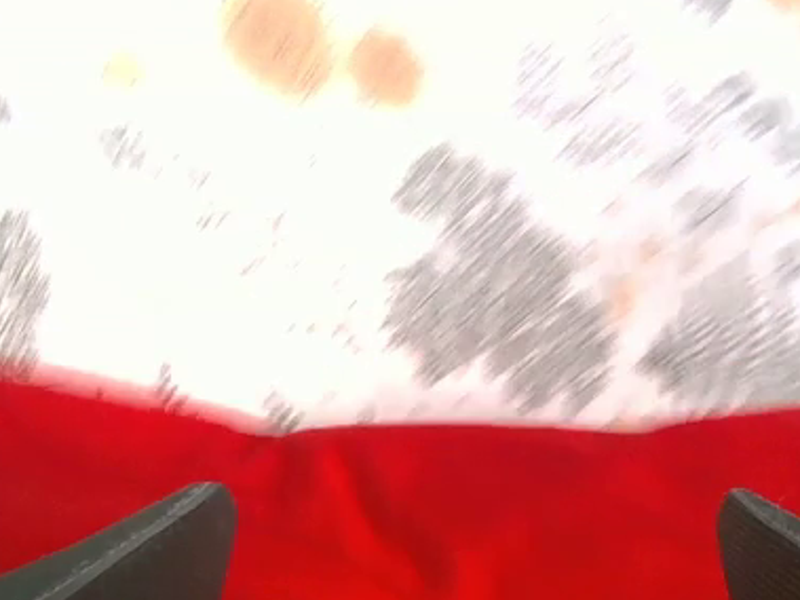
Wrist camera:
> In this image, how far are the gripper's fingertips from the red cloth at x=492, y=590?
Estimated at 152 millimeters.
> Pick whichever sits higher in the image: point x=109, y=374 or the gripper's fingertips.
In the image, point x=109, y=374 appears higher than the gripper's fingertips.
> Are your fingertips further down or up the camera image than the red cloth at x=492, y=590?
In the camera image, the fingertips appear further up.
